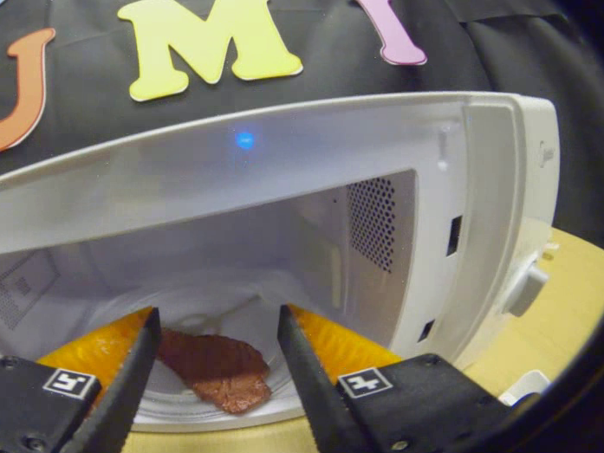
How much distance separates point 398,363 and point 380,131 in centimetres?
8.9

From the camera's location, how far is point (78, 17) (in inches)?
10.68

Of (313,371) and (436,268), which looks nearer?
(313,371)

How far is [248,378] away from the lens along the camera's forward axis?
0.19 meters

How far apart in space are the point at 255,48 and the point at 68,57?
40.5 cm

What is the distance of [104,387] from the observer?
0.06 metres

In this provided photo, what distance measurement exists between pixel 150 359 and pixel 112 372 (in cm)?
3.4

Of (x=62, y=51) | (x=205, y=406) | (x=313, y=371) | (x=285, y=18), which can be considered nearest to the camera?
(x=313, y=371)

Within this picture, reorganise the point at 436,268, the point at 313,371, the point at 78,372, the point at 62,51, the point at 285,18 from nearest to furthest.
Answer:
1. the point at 78,372
2. the point at 313,371
3. the point at 436,268
4. the point at 62,51
5. the point at 285,18

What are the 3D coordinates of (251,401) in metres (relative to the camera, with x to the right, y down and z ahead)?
(-0.024, 0.156, 0.174)

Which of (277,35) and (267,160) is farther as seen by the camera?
(277,35)

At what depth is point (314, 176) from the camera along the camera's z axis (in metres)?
0.08

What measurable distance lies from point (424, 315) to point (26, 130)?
66.6 cm

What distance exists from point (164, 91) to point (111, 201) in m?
0.50

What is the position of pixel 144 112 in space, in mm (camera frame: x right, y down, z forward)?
(-284, -248, 416)

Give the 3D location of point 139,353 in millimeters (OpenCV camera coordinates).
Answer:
(-59, 61, 86)

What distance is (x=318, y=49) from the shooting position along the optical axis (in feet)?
1.68

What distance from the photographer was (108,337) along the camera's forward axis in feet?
0.30

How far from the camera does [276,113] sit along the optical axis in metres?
0.07

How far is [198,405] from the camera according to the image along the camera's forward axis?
17.2 centimetres

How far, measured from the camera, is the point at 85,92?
0.35m

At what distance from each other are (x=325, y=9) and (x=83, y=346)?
0.80 meters
